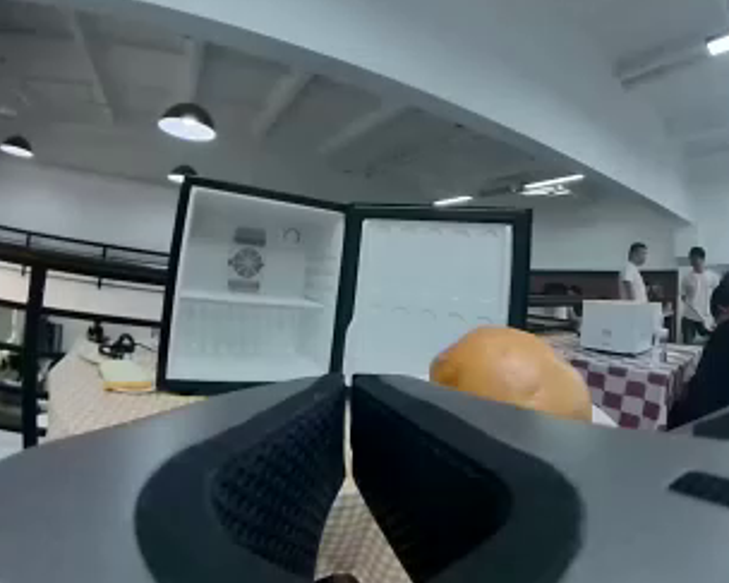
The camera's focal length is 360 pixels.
Comparing pixel x=305, y=425 with pixel x=25, y=25, the object at greater depth is pixel x=25, y=25.
Comparing pixel x=195, y=260 with the orange food at x=519, y=365, the object at greater depth is pixel x=195, y=260.
Comparing pixel x=485, y=195 with pixel x=293, y=517, the object at greater depth is pixel x=485, y=195.
Comparing pixel x=514, y=363 with pixel x=612, y=185, the object at greater depth is pixel x=612, y=185.
Measured in 3D, the distance from pixel x=514, y=363 to pixel x=305, y=425 is 0.12 m.
Straight-line distance, the orange food at x=519, y=365 to pixel x=293, y=517: 0.13 m.
